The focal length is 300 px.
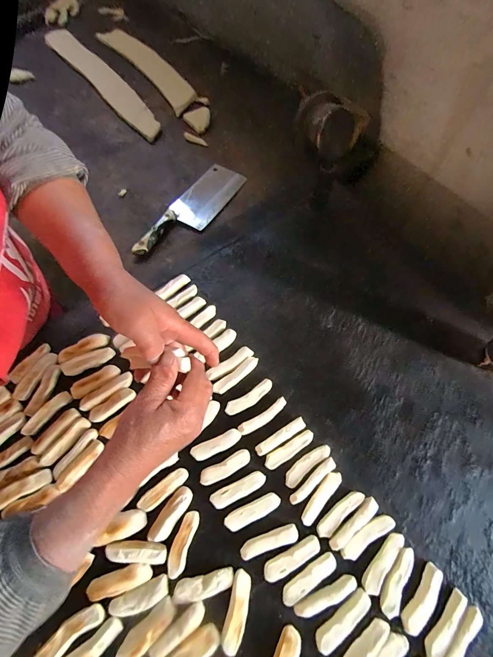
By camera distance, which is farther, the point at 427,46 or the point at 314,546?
the point at 427,46

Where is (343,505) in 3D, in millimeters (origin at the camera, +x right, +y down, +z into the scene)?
(115, 210, 357)

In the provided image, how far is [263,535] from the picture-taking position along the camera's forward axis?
0.34 metres

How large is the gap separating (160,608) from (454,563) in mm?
331

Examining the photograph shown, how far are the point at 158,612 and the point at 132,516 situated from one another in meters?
0.10

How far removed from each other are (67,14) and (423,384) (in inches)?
63.64

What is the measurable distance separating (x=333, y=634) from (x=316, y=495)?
12.4 cm

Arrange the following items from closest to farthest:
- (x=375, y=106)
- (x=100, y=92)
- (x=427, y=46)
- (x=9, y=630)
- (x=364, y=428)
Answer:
(x=9, y=630)
(x=364, y=428)
(x=427, y=46)
(x=375, y=106)
(x=100, y=92)

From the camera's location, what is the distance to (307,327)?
472 mm

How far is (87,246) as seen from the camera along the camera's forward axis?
0.30m

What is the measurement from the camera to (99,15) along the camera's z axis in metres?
1.07

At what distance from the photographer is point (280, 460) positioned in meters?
0.38

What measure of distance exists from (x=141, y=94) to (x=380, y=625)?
4.002ft

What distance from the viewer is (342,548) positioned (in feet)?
1.10

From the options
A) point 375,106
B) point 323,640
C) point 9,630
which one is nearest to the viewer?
point 9,630

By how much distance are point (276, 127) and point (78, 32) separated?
794 mm

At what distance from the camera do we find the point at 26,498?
365mm

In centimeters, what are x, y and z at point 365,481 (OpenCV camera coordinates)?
(14.8, 19.1, 37.3)

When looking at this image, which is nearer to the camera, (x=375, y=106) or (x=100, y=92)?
(x=375, y=106)

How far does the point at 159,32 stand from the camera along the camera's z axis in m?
1.09

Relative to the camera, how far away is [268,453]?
382 mm

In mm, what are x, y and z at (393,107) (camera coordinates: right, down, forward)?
(339, -509, 689)

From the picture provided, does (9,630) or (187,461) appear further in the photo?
(187,461)
